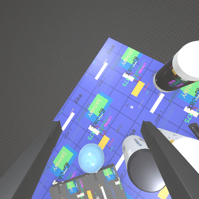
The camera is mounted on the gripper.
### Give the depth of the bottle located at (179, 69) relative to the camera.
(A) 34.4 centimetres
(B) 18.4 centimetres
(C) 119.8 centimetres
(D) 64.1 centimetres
B

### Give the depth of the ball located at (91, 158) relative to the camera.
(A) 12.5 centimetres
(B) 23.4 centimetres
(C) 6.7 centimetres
B

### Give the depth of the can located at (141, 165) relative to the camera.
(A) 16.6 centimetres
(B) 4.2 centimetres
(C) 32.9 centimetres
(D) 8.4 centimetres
A

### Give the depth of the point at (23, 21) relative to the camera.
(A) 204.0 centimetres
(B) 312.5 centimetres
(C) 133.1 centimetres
C

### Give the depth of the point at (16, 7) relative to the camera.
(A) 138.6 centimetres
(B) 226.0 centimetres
A

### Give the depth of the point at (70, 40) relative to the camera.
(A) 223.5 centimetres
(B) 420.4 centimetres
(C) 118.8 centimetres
C

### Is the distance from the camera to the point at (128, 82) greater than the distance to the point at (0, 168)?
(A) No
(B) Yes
A

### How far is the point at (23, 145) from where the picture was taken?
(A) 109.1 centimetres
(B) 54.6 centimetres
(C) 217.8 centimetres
A

